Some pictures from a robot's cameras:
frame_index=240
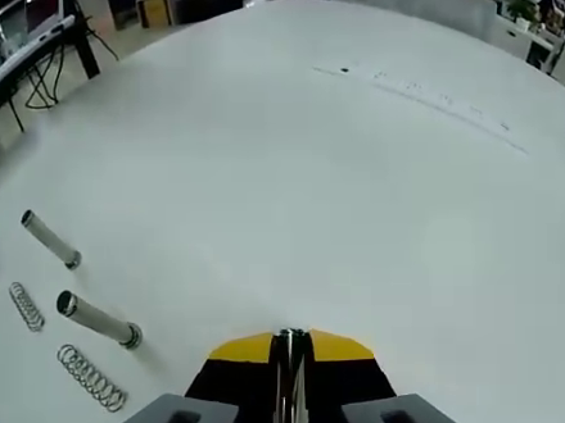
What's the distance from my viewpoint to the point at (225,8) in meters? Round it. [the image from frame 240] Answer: 3.87
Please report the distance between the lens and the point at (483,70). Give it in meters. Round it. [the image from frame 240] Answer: 0.36
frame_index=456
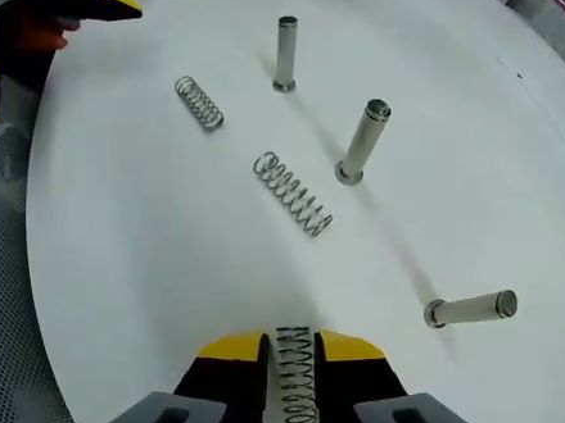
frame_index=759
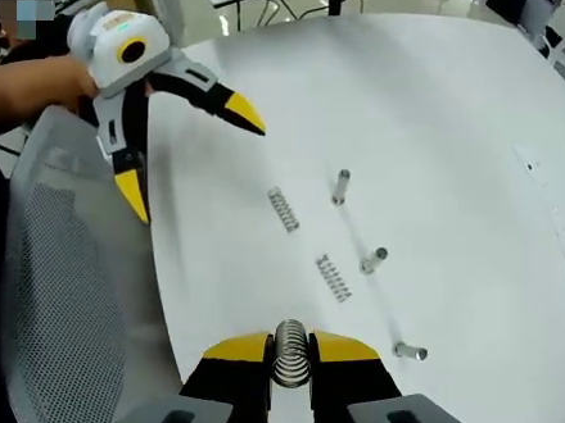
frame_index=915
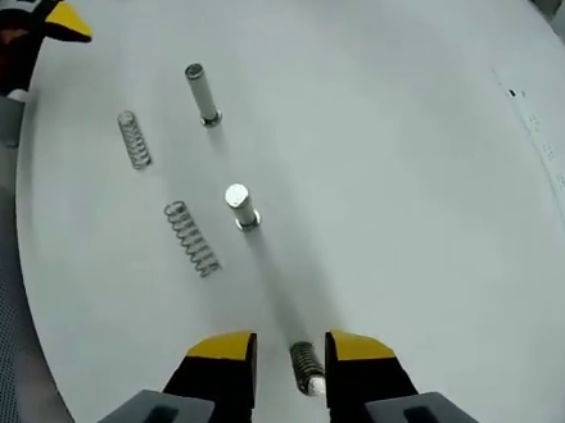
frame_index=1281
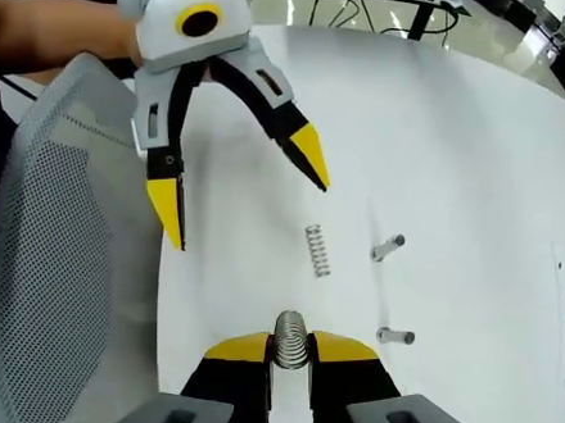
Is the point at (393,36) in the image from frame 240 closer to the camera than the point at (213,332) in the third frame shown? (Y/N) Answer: N
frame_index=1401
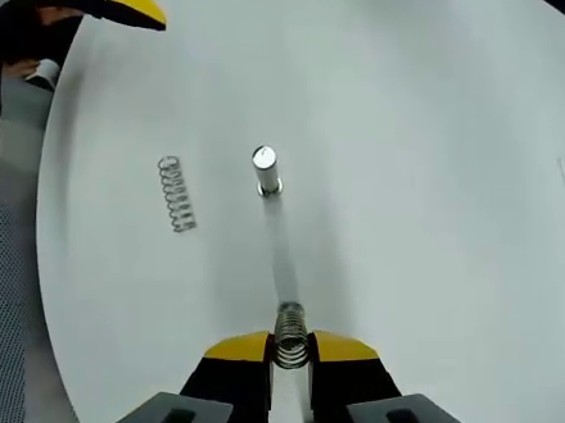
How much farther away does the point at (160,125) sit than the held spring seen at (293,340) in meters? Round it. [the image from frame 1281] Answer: 0.05
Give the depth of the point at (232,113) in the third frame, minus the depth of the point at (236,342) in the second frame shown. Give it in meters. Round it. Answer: 0.15
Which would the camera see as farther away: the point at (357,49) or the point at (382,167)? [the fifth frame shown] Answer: point at (357,49)
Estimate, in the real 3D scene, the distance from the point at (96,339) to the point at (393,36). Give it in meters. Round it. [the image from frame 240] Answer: 0.64
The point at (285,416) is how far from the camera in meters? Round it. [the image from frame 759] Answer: 0.22
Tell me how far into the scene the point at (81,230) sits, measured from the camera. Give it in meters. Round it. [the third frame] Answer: 0.26
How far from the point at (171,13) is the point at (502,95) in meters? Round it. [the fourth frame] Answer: 0.41
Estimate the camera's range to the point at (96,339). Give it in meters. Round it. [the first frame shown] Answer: 0.13
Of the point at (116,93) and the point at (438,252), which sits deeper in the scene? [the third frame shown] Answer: point at (438,252)
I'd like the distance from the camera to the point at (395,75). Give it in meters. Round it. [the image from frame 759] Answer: 0.41
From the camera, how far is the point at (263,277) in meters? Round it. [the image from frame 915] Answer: 0.17
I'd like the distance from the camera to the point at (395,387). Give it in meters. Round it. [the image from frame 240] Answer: 0.11
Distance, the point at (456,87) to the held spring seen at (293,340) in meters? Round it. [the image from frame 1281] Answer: 0.51
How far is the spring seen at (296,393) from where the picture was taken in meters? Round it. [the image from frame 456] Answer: 0.11
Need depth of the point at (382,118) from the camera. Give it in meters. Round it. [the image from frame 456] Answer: 0.11
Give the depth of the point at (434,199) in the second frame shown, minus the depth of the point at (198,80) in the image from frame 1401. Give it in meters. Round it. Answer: -0.04
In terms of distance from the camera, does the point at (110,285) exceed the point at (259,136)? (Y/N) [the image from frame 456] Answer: N
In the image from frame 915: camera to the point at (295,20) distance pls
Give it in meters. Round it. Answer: 0.23
